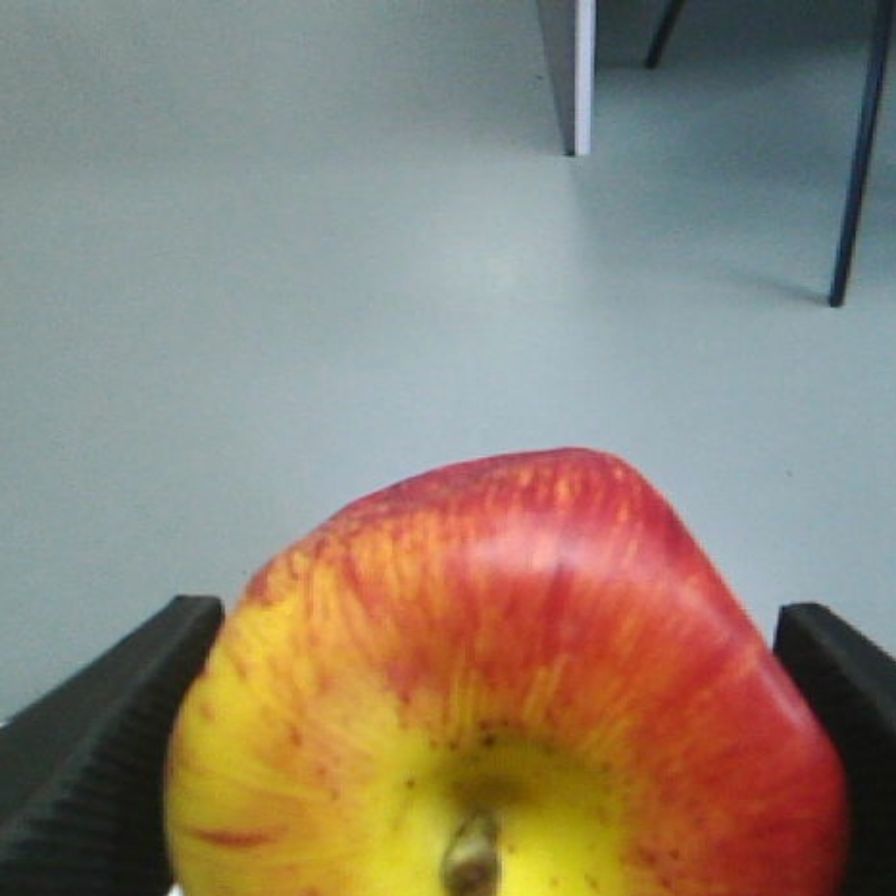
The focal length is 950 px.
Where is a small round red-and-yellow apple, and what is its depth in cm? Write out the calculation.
Location: (508, 672)
Edges: (193, 685), (793, 685)
Span in pixels = 793 - 193 = 600 px
Real span: about 6.4 cm
Distance from the camera = focal length * real span / span in pixels = 950 * 6.4 / 600 = 10.1 cm
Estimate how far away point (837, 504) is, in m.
1.19
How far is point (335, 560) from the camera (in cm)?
10.5
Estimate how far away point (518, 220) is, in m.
1.41
